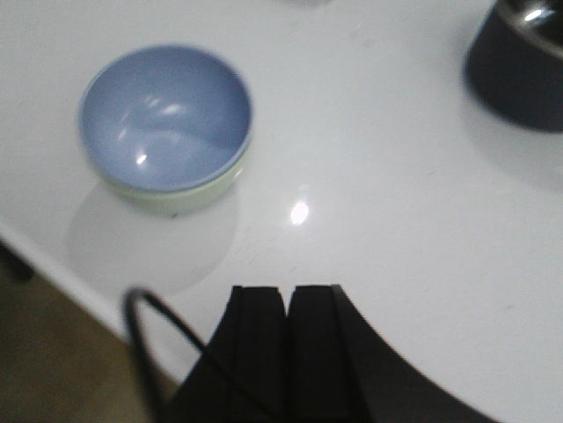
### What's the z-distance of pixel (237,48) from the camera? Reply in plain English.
Depth: 503 mm.

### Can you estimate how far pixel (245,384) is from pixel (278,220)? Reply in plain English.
The distance is about 300 mm.

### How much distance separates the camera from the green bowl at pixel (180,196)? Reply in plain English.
Depth: 318 mm.

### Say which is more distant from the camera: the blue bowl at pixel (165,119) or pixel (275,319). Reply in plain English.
The blue bowl at pixel (165,119).

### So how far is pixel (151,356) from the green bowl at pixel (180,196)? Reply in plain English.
Somewhere around 112 mm.

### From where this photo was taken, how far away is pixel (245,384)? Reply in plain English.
Somewhere near 77 mm.

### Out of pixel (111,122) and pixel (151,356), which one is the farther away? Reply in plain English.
The farther one is pixel (111,122).

